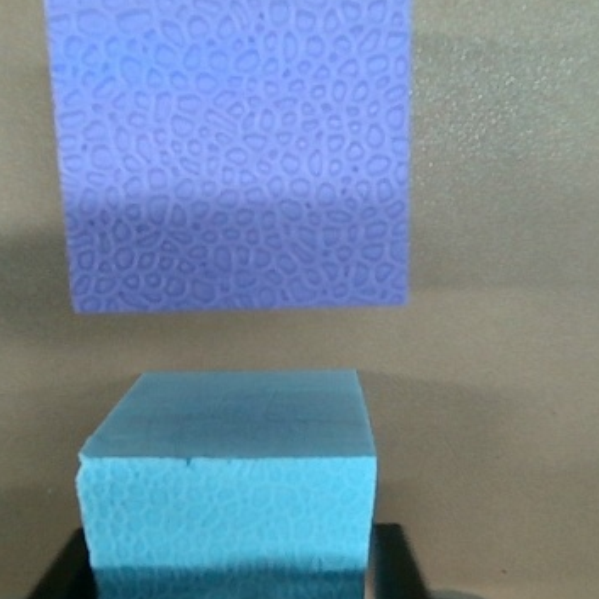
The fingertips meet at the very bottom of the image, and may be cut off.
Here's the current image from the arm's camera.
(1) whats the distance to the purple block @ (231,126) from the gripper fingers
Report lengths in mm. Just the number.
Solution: 111
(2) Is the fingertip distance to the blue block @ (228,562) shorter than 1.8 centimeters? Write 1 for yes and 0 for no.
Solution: 0
